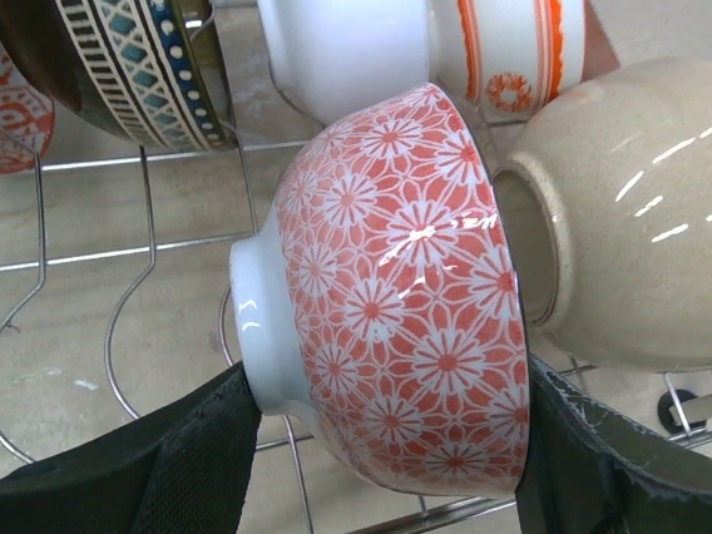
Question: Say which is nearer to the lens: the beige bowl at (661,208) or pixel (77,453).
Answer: Pixel (77,453)

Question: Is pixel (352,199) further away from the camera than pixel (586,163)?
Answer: No

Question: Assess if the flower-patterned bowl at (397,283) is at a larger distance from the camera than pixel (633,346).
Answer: No

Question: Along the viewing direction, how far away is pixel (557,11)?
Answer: 18.8 cm

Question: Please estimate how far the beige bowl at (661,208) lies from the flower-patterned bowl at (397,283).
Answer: 9.1 cm

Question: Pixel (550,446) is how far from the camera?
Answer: 9.7 cm

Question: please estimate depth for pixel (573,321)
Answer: 16.3 cm

